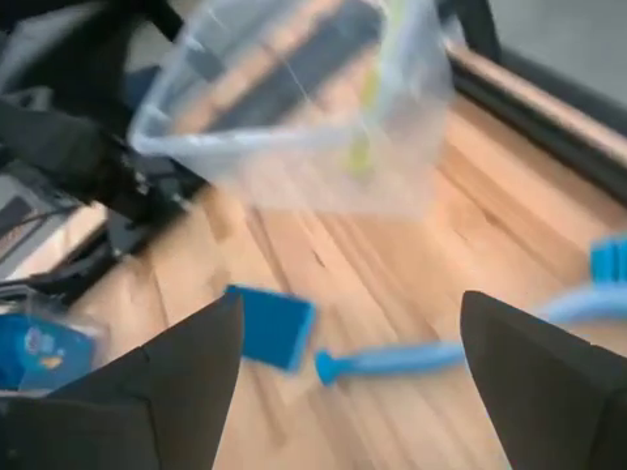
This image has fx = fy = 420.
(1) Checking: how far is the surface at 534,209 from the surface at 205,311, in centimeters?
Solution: 30.1 centimeters
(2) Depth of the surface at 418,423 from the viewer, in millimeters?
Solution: 294 millimeters
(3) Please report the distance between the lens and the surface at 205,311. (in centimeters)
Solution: 9.1 centimeters
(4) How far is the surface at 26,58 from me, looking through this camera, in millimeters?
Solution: 754 millimeters
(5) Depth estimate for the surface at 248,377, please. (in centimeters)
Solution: 38.3 centimeters
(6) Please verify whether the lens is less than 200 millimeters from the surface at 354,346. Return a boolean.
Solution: False
